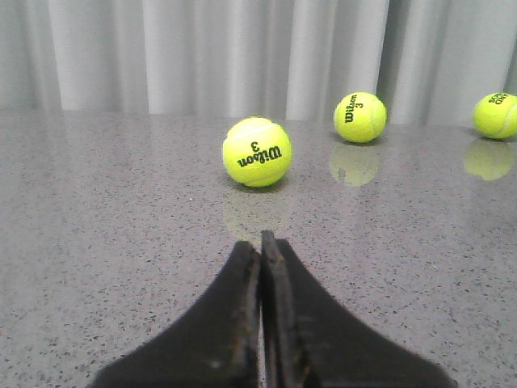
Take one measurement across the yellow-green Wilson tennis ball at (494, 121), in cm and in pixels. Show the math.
Actual size ≈ 6.2 cm
Edge pixels: (494, 93), (494, 138)
Size in the image = 138 - 93 = 45 px
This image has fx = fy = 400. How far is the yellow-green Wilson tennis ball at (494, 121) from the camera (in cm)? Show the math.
Depth = focal length · actual size / size in the image = 400 · 6.2 / 45 = 55.1 cm
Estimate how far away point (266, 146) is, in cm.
34.1
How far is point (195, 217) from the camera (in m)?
0.316
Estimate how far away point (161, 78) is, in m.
0.596
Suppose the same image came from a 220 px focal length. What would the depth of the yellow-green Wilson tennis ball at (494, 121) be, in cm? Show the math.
Depth = focal length · actual size / size in the image = 220 · 6.2 / 45 = 30.3 cm
